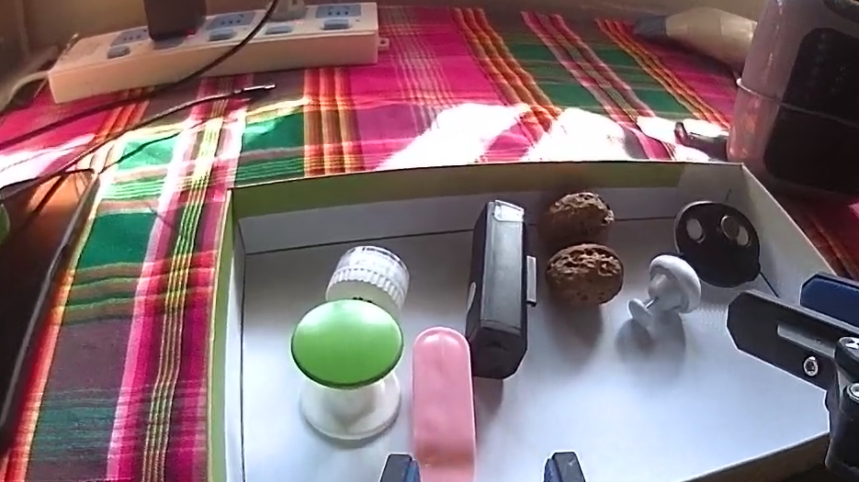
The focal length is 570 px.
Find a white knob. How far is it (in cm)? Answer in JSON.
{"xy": [665, 286], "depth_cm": 21.6}
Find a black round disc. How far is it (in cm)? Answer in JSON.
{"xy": [717, 242], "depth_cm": 23.8}
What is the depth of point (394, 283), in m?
0.191
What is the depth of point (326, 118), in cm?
30.0
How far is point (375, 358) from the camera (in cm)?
16.0
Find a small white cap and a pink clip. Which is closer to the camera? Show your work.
Small white cap: pixel (368, 279), depth ≈ 18.5 cm
Pink clip: pixel (445, 406), depth ≈ 16.1 cm
Compare the depths: 16.1 < 18.5
Closer: pink clip
